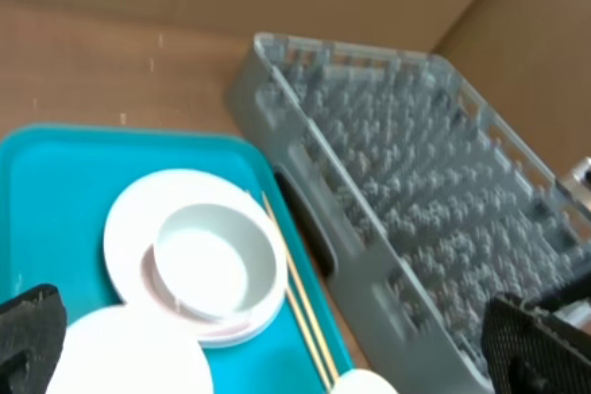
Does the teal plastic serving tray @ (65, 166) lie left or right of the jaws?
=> That's left.
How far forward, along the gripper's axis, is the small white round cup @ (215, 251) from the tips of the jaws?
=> 0.288 m ahead.
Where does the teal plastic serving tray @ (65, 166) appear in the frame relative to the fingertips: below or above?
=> In the frame, the teal plastic serving tray @ (65, 166) is above the fingertips.
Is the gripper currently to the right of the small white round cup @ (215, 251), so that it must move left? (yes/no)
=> yes
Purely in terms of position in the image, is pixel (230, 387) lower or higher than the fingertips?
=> In the image, pixel (230, 387) appears lower than the fingertips.
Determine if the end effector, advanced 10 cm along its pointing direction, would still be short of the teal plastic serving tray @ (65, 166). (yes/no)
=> yes
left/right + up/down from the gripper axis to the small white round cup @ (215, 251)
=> It's 0.062 m left and 0.215 m down in the gripper's frame.
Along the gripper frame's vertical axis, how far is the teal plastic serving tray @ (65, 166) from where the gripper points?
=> It's 0.135 m down in the gripper's frame.
